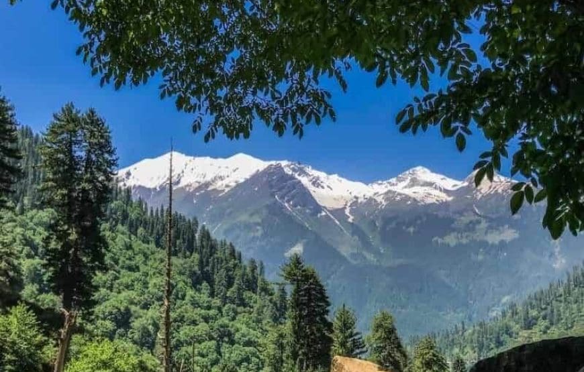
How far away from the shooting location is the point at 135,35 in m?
4.99

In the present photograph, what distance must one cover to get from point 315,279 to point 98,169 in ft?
87.8

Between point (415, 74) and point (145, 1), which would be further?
point (145, 1)

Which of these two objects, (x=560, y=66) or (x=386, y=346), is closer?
(x=560, y=66)

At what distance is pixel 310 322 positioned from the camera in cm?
5216

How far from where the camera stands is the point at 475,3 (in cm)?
338

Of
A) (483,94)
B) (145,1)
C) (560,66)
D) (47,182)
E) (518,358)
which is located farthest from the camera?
(47,182)

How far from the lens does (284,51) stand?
4750 millimetres

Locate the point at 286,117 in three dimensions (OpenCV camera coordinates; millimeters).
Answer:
(-69, -829, 5848)

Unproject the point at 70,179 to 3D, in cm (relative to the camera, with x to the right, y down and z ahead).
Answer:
(-1542, -47, 3356)

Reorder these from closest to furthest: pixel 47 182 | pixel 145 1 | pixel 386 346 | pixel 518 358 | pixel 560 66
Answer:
pixel 560 66 < pixel 145 1 < pixel 518 358 < pixel 47 182 < pixel 386 346

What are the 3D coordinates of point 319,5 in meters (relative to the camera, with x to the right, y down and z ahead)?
(0.19, -1.27, 3.38)

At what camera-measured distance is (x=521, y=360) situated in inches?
350

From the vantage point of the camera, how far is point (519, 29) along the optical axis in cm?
392

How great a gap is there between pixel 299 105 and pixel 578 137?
3.08 meters

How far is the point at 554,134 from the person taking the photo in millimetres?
3330

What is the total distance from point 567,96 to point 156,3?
3879 mm

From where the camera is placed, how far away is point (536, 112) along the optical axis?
3.29m

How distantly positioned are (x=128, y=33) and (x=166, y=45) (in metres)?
0.67

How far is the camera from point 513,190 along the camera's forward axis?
9.87 ft

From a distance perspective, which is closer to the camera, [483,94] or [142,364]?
[483,94]

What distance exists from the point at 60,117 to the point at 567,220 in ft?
123

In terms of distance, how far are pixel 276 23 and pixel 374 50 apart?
221 cm
